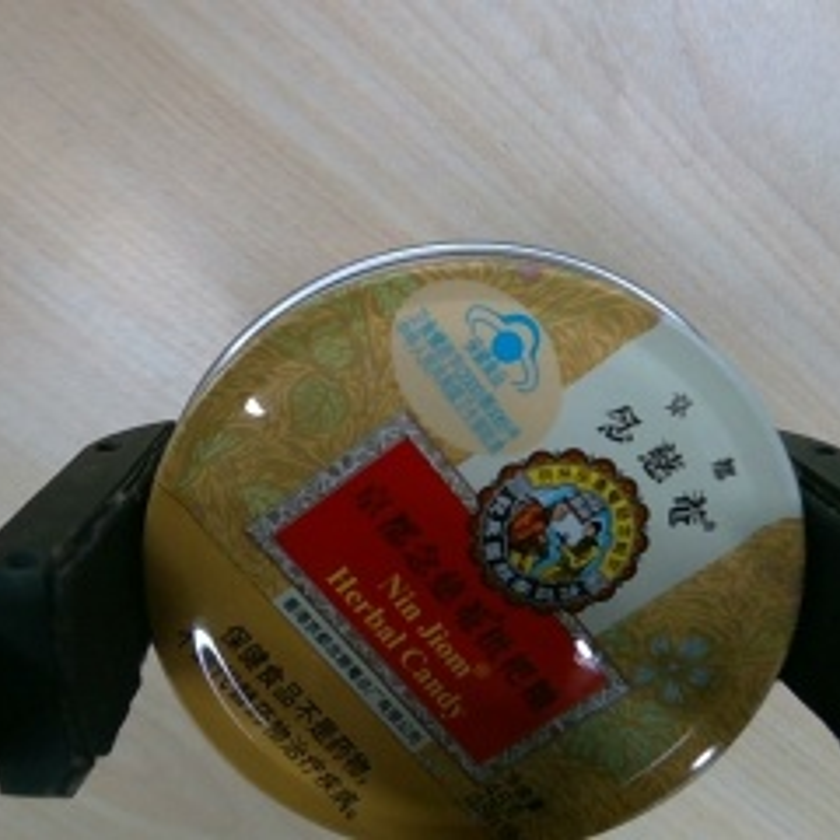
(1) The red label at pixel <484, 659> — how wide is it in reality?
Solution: 1.3 centimeters or so.
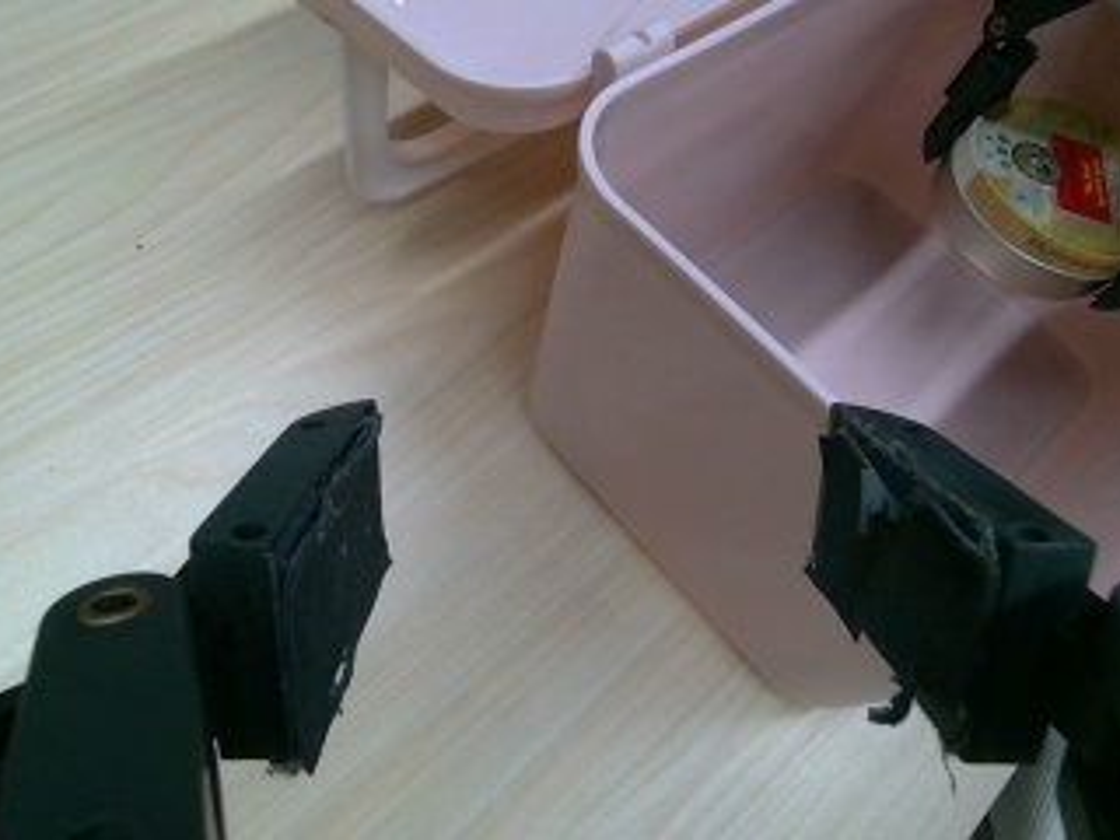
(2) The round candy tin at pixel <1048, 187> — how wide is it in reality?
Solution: 6.3 centimeters or so.
